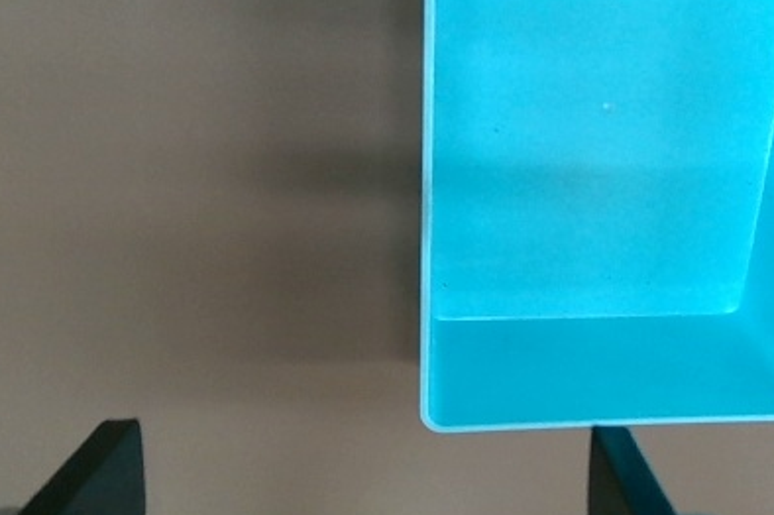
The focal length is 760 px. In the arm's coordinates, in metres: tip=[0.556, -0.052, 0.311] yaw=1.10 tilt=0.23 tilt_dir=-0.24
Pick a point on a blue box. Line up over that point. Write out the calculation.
Blue box: at (678, 6)
Spot straight below the gripper: (371, 95)
Offset right in the picture: about 0.184 m
Offset up in the picture: about 0.050 m
Picture right, in the arm's axes = (cos(yaw), sin(yaw)) = (cos(1.10), sin(1.10)) = (0.454, 0.891)
Picture up, in the arm's axes = (-sin(yaw), cos(yaw)) = (-0.891, 0.454)
Move = offset right * picture right + offset up * picture up = 0.184 * (0.454, 0.891) + 0.050 * (-0.891, 0.454) = (0.039, 0.187) m
Target = tip + move = (0.556, -0.052) + (0.039, 0.187) = (0.595, 0.135) m
Distance to move = sqrt(0.039^2 + 0.187^2) = 0.191 m
Lined up already (within 0.02 m)? 0.191 >= 0.02, so no
